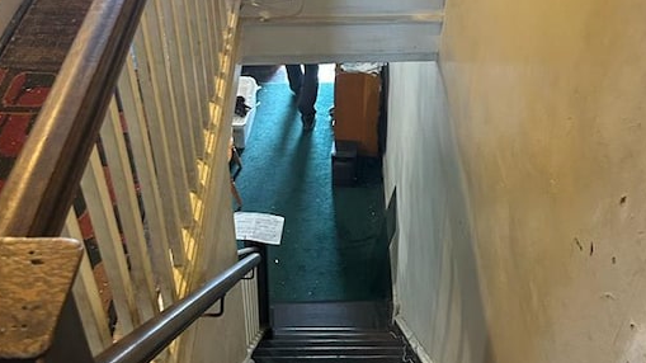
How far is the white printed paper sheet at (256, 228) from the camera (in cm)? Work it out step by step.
Opposite edges: (234, 225), (283, 232)
True size ≈ 33.5 cm
Size in pixels = √((283 - 234)² + (232 - 225)²) = 49 px
Focal length ≈ 730 px
Distance = focal length × true size / size in pixels = 730 × 33.5 / 49 = 499.1 cm
